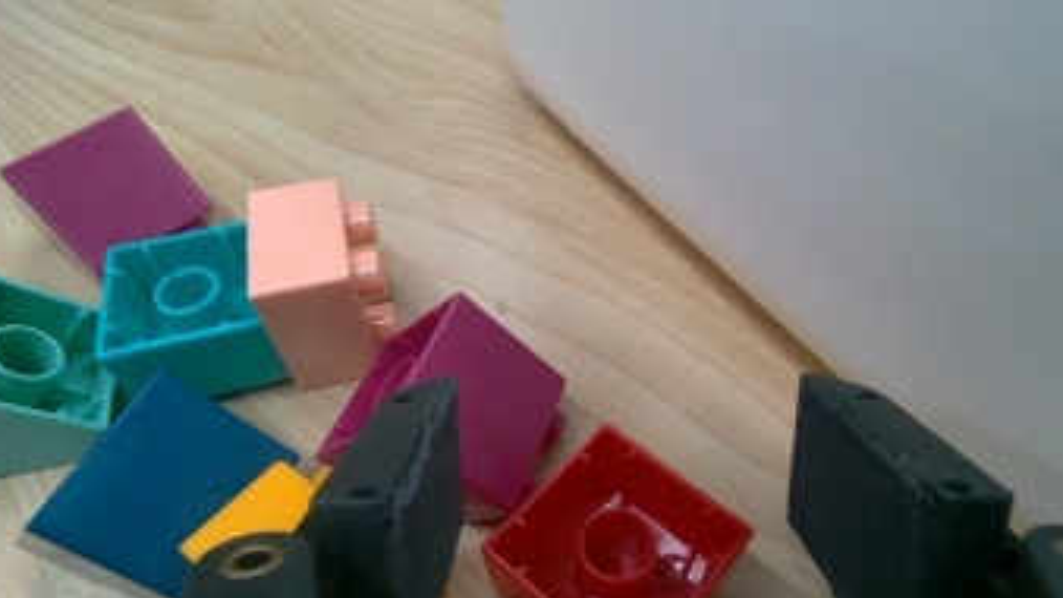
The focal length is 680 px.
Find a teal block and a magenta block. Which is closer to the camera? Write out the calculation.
Teal block: at (11, 385), depth ~ 13.2 cm
Magenta block: at (108, 184), depth ~ 15.7 cm
Comparison: 13.2 < 15.7
Closer: teal block
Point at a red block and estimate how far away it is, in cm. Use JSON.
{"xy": [611, 558], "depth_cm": 11.3}
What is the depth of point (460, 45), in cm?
23.5
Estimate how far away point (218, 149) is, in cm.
20.2
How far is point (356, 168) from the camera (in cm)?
19.7
